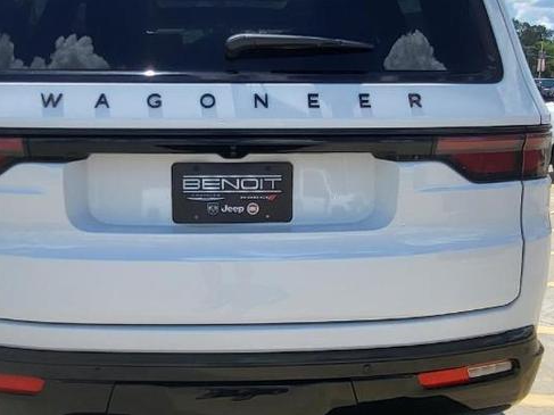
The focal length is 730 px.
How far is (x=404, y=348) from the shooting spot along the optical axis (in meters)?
2.16

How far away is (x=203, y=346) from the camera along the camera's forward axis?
208cm

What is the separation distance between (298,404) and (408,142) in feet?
2.68

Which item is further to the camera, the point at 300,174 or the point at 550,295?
the point at 550,295

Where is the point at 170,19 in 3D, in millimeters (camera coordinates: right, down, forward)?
(-319, -561, 2142)

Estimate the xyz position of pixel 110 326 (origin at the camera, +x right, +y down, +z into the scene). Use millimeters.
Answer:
(-469, 336, 2057)

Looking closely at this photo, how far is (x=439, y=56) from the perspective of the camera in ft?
7.29

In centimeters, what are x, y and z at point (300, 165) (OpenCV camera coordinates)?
(7, -12, 209)

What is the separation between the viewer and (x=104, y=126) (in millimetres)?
1990

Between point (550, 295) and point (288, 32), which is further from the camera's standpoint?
point (550, 295)

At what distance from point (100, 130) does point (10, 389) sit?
31.7 inches

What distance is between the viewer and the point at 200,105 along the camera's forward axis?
2014 millimetres

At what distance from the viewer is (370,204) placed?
2.13 meters

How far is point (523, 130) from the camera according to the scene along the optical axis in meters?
2.22

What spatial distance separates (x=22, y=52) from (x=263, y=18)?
0.72 m

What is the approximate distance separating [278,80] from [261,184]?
0.30 m

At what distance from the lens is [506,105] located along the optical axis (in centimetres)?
220

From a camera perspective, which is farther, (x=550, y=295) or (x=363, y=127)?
(x=550, y=295)

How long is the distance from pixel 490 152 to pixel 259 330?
0.86m

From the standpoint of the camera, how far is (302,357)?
2110 mm

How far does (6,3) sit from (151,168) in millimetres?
706
